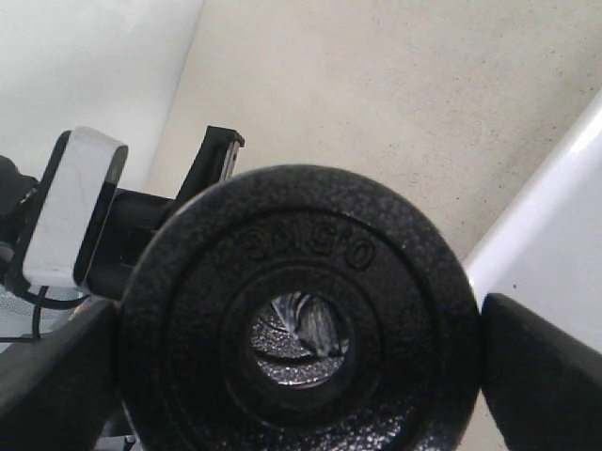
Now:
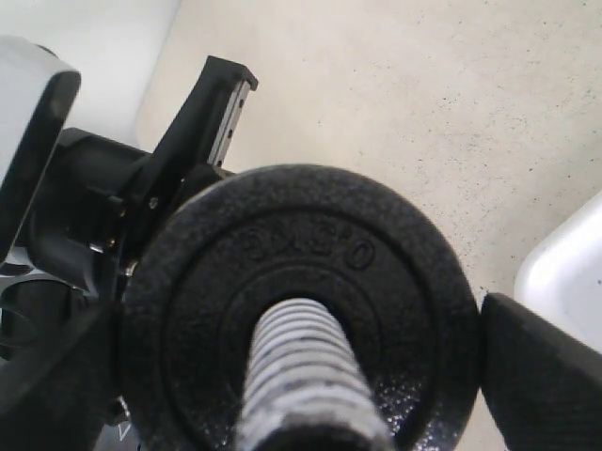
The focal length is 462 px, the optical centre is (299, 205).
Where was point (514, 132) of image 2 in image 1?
[442, 168]
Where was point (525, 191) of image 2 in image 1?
[455, 216]
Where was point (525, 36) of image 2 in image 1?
[444, 90]
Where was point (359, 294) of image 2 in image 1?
moved
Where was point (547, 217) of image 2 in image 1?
[473, 236]
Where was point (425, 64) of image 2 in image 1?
[374, 118]
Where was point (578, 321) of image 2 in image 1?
hidden
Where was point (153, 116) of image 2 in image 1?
[161, 180]
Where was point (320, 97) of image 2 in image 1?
[296, 151]
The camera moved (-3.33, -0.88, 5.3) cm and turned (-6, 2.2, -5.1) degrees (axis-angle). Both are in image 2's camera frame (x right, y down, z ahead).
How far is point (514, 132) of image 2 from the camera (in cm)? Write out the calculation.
In image 1: (442, 168)
Lens distortion: small
Without the rotation = (442, 168) rotated by (6, -2.2, 5.1) degrees = (429, 132)
Disparity in x = 429 − 514 = -85 px
Pixels from centre = 429 − 299 = 130 px
Depth = (focal length × move right − pixels from centre × move ahead) / disparity = (462 × (-3.33) − 130 × 5.3) / (-85) = (-1538.46 − 689) / (-85) = -2227.46 / (-85) = 26.2 cm
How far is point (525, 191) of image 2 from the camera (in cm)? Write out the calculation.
In image 1: (455, 216)
Lens distortion: small
Without the rotation = (455, 216) rotated by (6, -2.2, 5.1) degrees = (436, 181)
Disparity in x = 436 − 525 = -89 px
Pixels from centre = 436 − 299 = 137 px
Depth = (focal length × move right − pixels from centre × move ahead) / disparity = (462 × (-3.33) − 137 × 5.3) / (-89) = (-1538.46 − 726.1) / (-89) = -2264.56 / (-89) = 25.4 cm
